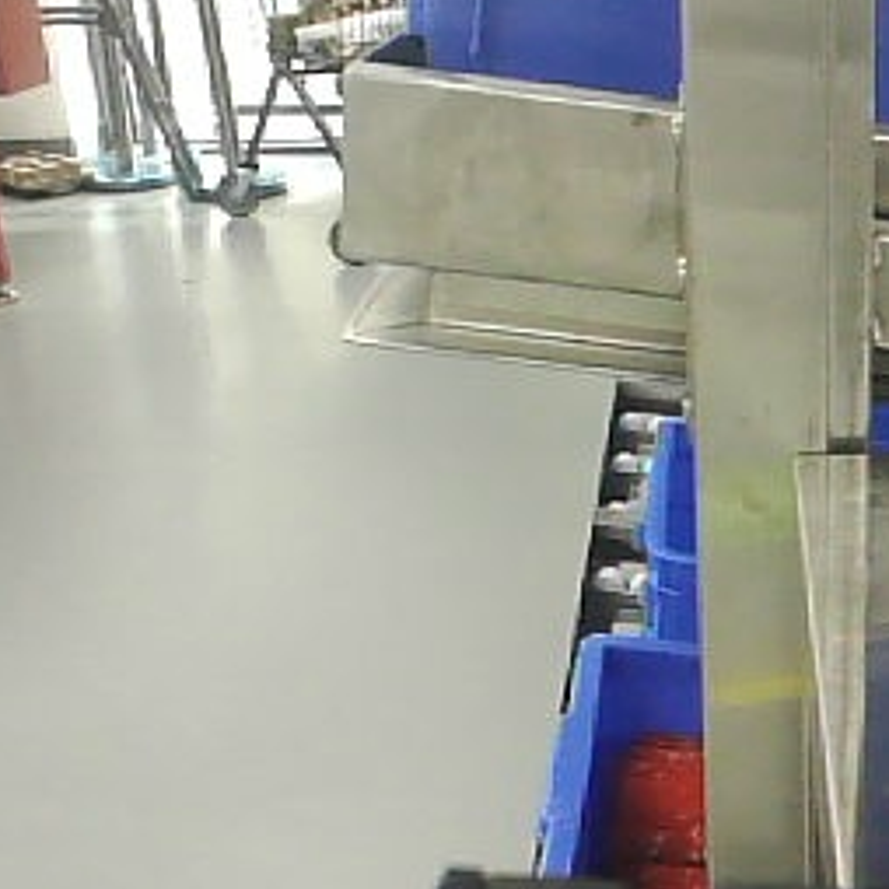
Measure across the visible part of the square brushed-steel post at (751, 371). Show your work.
True size: about 6.4 cm
Edges: (687, 371), (869, 371)
Apparent size = 869 - 687 = 182 px
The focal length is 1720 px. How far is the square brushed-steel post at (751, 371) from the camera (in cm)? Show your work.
Depth = focal length * true size / apparent size = 1720 * 6.4 / 182 = 60.5 cm
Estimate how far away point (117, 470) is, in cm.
264.7
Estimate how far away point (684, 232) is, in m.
0.59
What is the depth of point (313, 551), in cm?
230.4
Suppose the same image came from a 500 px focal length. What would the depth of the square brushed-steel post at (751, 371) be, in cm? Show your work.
Depth = focal length * true size / apparent size = 500 * 6.4 / 182 = 17.6 cm
